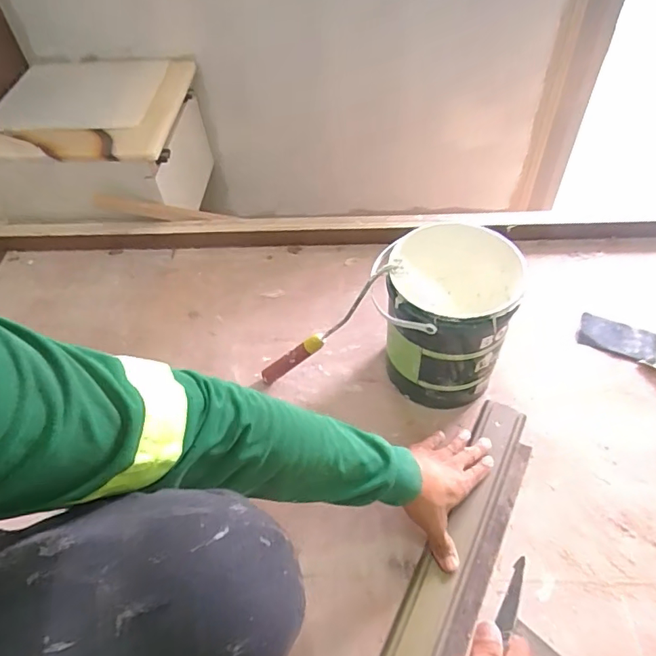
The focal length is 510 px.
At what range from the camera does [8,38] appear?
3.377 ft

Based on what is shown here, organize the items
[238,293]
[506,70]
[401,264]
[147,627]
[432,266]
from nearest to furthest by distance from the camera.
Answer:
[147,627] → [401,264] → [432,266] → [238,293] → [506,70]

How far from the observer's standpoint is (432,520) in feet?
1.85

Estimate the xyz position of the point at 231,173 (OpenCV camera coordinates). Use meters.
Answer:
(-0.256, -0.408, 1.338)

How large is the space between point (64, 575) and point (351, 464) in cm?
27.1

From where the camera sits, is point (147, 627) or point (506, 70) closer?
point (147, 627)

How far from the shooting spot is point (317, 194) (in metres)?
1.39

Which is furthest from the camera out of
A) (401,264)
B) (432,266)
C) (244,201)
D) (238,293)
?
(244,201)

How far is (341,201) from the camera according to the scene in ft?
4.57

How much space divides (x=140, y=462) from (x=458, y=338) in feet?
1.29

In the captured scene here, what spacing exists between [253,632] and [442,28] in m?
1.04

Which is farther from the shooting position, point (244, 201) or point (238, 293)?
point (244, 201)

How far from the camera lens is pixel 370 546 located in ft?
2.03

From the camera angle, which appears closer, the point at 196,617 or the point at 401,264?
the point at 196,617

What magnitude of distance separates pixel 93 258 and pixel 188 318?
268mm

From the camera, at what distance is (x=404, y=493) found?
520 millimetres

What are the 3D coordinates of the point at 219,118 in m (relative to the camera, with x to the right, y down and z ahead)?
(-0.261, -0.503, 1.216)

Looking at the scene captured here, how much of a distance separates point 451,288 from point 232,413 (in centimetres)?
43.6

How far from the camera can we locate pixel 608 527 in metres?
0.62

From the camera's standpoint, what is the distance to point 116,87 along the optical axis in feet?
3.46

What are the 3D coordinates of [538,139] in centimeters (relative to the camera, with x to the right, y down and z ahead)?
(48.5, -43.5, 116.5)

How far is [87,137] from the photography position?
2.989 feet

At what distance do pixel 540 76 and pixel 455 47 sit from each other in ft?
0.65
